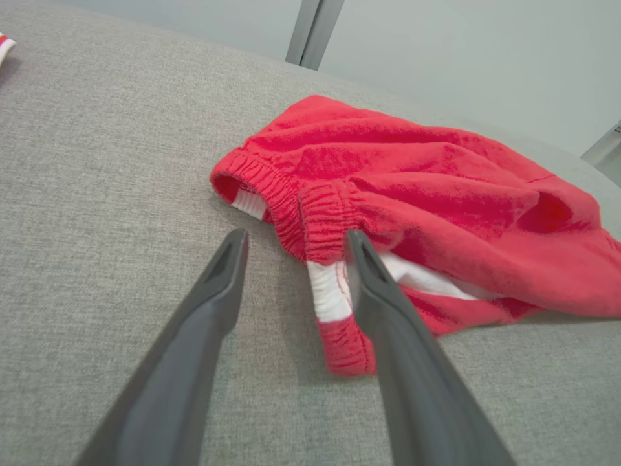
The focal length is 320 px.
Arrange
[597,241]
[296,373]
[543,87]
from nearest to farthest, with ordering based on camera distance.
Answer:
[296,373], [597,241], [543,87]

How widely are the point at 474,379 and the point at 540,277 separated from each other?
7.1 cm

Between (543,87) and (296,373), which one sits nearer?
(296,373)

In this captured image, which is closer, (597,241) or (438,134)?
(438,134)

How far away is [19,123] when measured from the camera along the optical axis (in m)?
0.155

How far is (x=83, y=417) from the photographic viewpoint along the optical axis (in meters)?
0.100

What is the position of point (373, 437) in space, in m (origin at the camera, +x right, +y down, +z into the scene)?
(0.026, 0.086, 0.134)

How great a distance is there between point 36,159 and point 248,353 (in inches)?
5.70

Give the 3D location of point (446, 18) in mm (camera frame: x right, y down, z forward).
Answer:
(282, -443, 640)

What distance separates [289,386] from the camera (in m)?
0.132

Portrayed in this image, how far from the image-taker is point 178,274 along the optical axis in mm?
140

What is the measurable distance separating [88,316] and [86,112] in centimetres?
13.3

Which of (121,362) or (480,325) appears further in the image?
(480,325)

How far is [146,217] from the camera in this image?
0.150m

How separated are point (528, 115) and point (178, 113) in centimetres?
98.1

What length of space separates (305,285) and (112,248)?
93 mm

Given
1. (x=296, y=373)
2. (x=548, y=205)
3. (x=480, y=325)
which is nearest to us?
(x=296, y=373)

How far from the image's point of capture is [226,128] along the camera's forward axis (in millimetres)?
216

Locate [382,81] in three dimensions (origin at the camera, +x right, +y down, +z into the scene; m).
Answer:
(0.166, -0.348, 0.716)

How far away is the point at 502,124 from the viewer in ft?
2.865

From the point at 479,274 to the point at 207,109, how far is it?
0.672ft

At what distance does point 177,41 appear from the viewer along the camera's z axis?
0.289 metres

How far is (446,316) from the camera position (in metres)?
0.166
